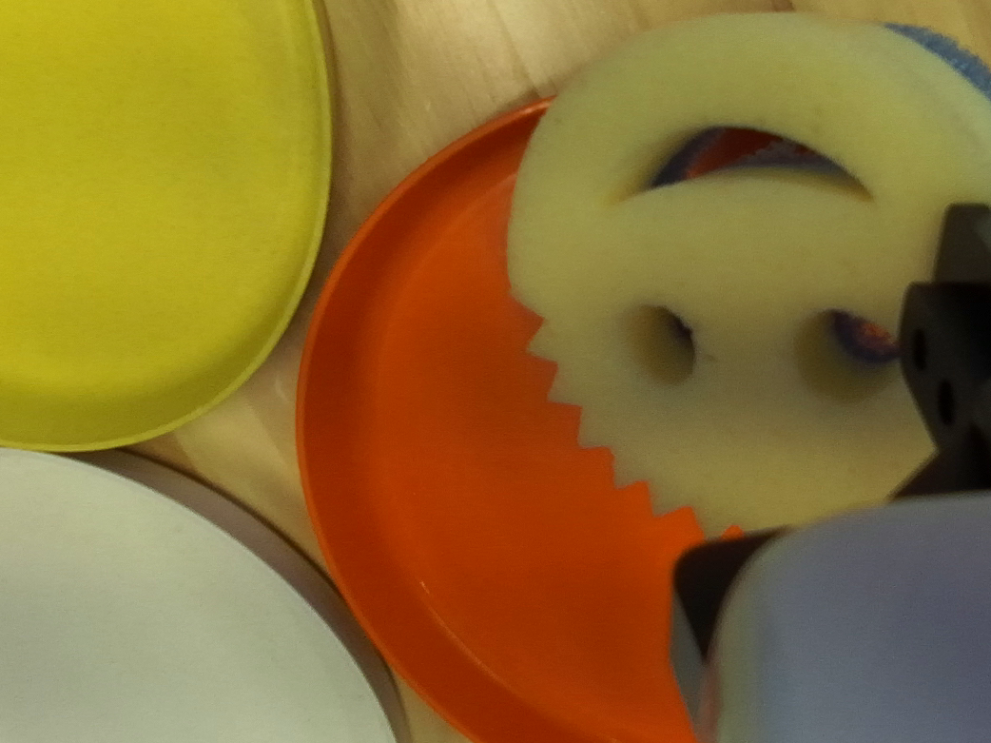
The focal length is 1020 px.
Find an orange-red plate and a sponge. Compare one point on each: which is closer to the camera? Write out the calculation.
Orange-red plate: pixel (498, 557), depth ≈ 33.3 cm
Sponge: pixel (714, 269), depth ≈ 17.2 cm
Compare the depths: 17.2 < 33.3
Closer: sponge
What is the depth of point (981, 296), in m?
0.138
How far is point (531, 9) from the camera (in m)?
0.264
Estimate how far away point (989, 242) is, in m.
0.136
